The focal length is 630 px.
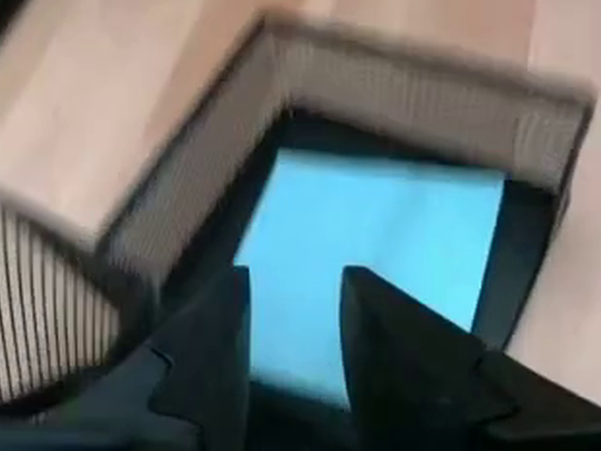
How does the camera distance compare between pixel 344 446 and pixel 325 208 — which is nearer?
pixel 344 446

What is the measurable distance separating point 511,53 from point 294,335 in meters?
0.147

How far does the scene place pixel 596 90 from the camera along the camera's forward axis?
0.792ft

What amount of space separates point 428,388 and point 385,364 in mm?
14

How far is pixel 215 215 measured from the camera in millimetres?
233

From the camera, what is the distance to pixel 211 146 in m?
0.254

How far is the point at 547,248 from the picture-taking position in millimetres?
212

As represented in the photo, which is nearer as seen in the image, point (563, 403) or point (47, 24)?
point (563, 403)

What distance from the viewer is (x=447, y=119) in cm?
24.1

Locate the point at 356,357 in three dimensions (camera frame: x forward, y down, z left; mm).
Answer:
(102, 21, -9)

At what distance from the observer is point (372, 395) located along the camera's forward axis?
0.095 meters

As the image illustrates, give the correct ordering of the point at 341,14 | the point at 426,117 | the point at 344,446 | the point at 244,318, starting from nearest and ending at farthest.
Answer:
the point at 244,318, the point at 344,446, the point at 426,117, the point at 341,14

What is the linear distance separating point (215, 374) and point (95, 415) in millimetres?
14

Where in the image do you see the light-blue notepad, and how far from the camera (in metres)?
(360, 235), 0.214 metres

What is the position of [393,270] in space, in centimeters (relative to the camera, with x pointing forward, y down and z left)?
(20.2, 1.4, -2.9)

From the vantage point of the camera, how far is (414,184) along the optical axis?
0.221 meters

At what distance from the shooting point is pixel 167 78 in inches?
11.09

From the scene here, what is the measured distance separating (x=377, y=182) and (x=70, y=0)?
209 millimetres
